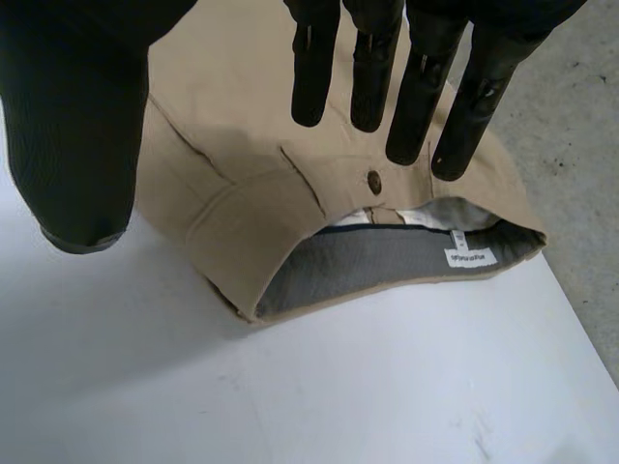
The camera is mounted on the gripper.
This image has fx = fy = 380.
Operator: Is the point at <581, 168> out past 90 cm from the camera? (yes/no)
Robot: no
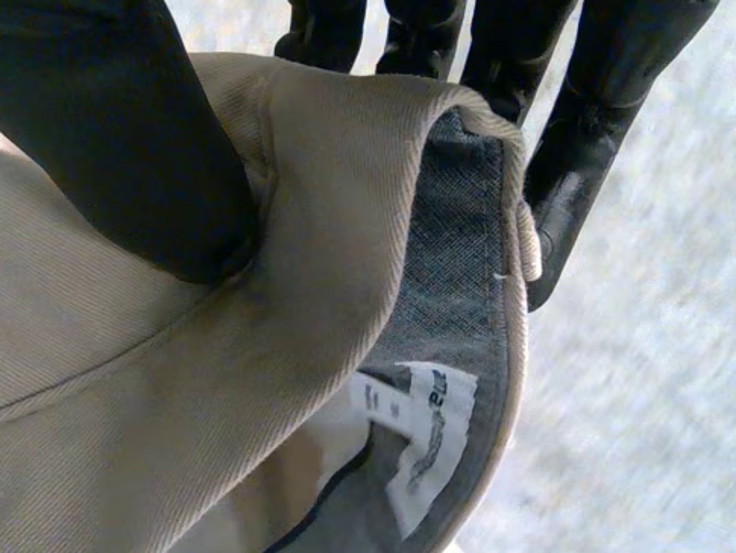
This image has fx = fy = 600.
Operator: Is the point at <718, 257> out past 100 cm from the camera? (yes/no)
Robot: no
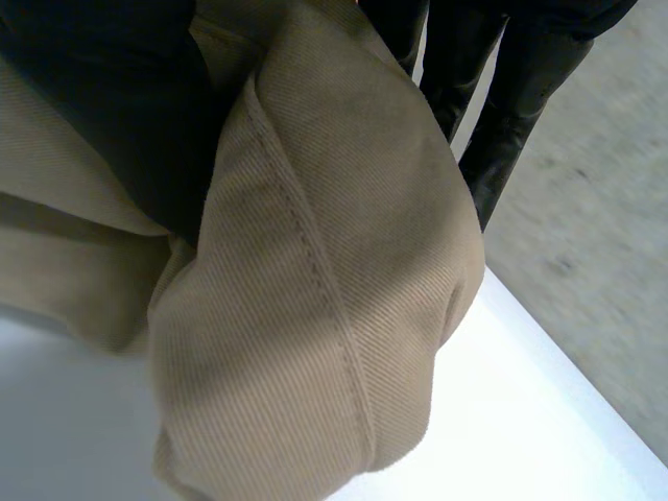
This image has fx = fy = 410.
Operator: Is the point at <621, 38> out past 20 cm from the camera? (yes/no)
Robot: yes
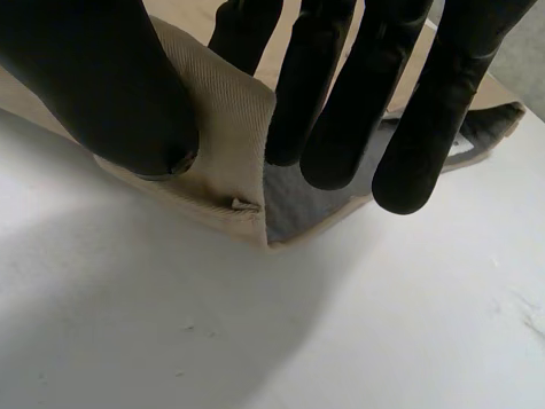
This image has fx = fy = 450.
Operator: Is the point at <288, 344> out past 8 cm from the camera? (yes/no)
Robot: yes
